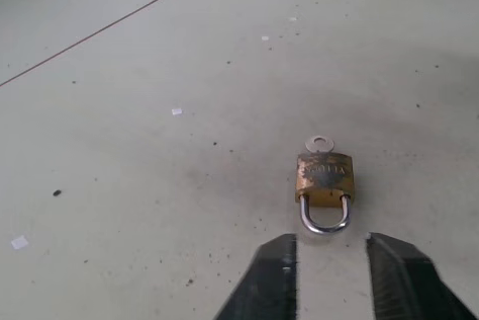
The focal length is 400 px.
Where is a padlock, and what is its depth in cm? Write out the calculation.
Pixel: (324, 173)
Opposite edges: (296, 192), (354, 192)
Size in the image = 354 - 296 = 58 px
Real size ≈ 2.3 cm
Depth = focal length * real size / size in the image = 400 * 2.3 / 58 = 15.9 cm
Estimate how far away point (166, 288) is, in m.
0.138
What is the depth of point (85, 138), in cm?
18.7
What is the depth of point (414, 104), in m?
0.212
